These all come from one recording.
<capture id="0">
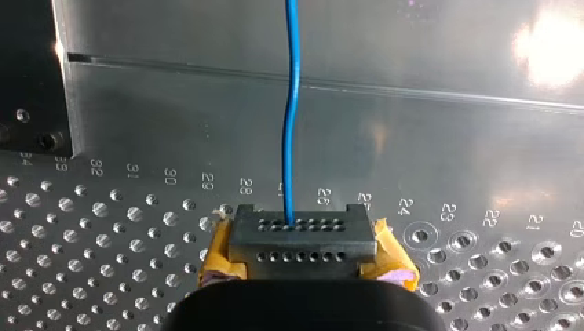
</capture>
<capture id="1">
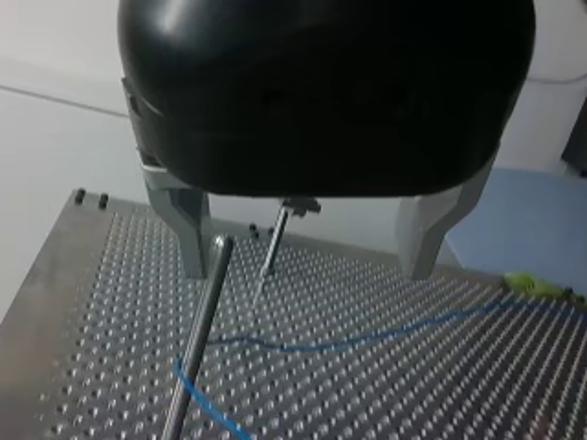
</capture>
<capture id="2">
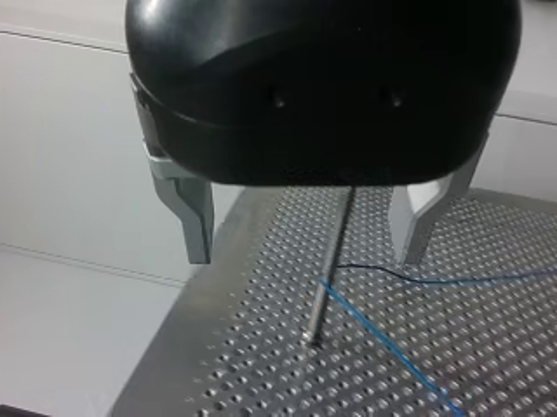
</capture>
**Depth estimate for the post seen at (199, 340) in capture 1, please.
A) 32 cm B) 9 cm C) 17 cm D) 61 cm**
A) 32 cm

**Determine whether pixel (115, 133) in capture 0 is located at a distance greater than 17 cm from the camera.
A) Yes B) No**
A) Yes

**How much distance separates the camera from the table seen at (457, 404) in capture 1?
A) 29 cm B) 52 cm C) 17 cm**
B) 52 cm

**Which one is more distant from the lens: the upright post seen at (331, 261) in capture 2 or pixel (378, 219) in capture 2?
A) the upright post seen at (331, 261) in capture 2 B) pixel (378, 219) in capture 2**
B) pixel (378, 219) in capture 2

